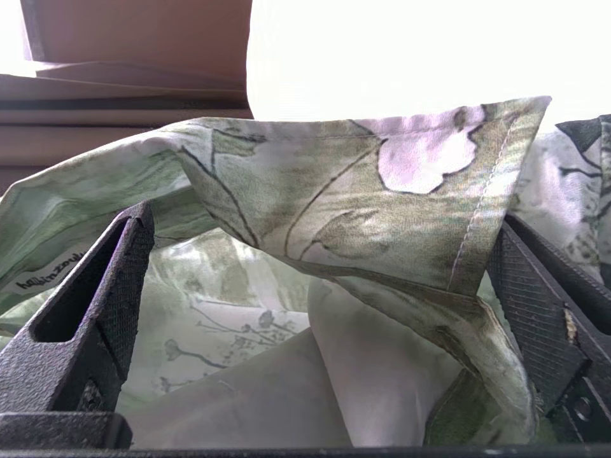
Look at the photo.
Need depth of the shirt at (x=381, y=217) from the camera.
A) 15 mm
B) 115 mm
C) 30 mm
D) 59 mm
B) 115 mm
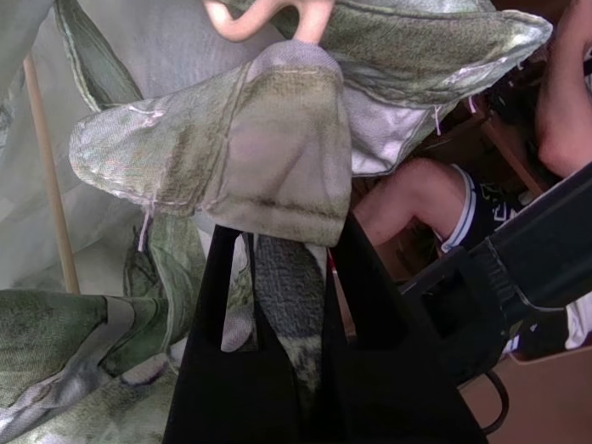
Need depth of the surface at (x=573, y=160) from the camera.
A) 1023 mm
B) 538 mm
A) 1023 mm
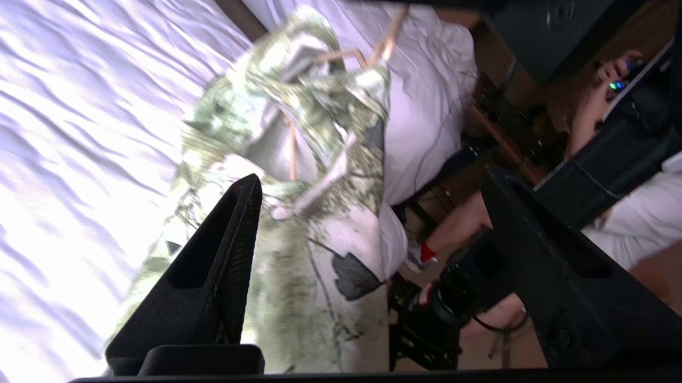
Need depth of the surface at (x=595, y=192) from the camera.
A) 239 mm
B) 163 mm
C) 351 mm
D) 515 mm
C) 351 mm
